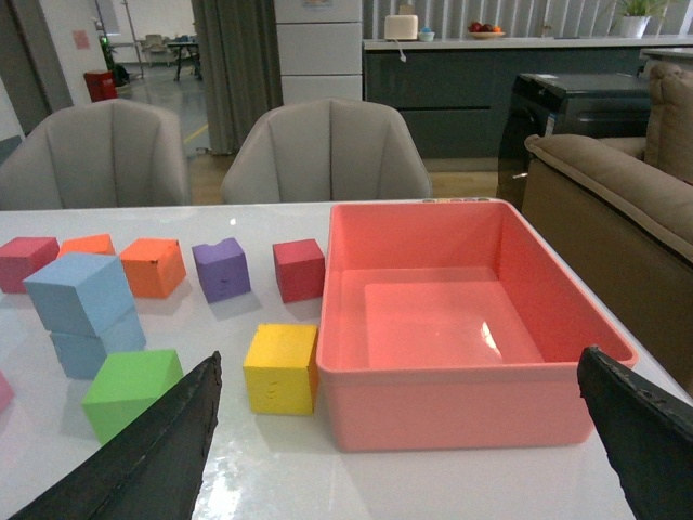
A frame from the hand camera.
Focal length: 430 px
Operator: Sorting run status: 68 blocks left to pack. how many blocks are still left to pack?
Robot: 68 blocks
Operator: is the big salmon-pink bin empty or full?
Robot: empty
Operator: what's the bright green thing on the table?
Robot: a green block
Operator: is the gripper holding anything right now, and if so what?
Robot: No, the gripper isn't holding anything.
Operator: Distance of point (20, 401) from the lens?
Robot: Its depth is about 437 millimetres.
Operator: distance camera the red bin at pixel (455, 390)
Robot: I'd estimate 329 millimetres.
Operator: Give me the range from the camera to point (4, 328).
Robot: 543 millimetres, roughly.
